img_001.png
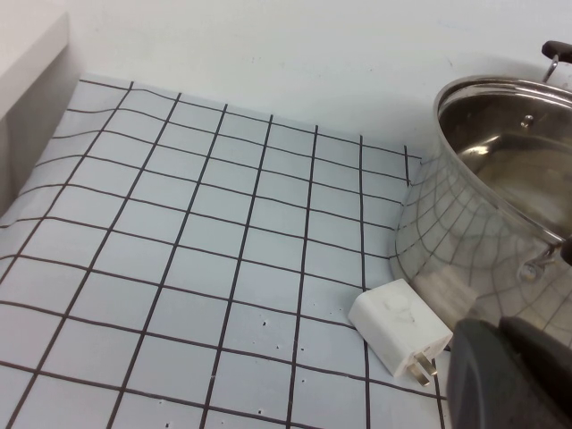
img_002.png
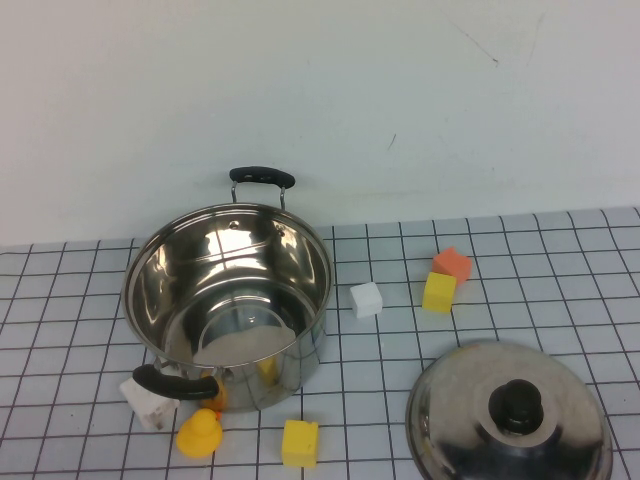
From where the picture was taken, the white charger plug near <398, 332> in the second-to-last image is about 354mm away.
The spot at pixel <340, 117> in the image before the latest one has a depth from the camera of 579mm.
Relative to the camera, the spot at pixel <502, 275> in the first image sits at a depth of 344mm.
